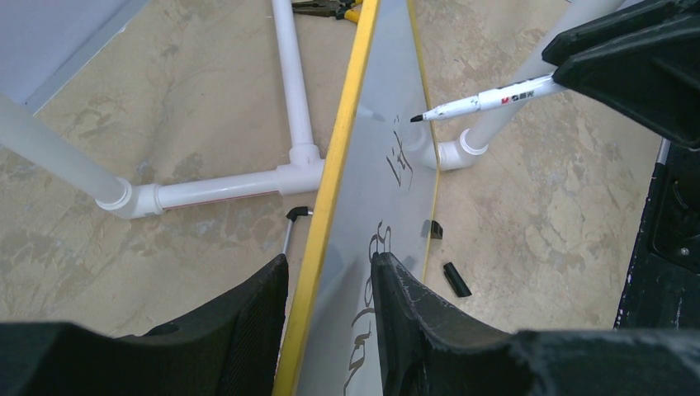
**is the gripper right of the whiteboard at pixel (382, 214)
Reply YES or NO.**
NO.

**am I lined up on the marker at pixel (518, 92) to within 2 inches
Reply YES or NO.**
NO.

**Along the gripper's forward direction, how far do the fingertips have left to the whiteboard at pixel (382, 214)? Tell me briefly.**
1.5 inches from the fingertips.

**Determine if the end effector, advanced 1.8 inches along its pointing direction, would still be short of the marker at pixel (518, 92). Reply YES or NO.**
YES.

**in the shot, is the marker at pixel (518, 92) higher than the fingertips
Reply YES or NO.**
YES.

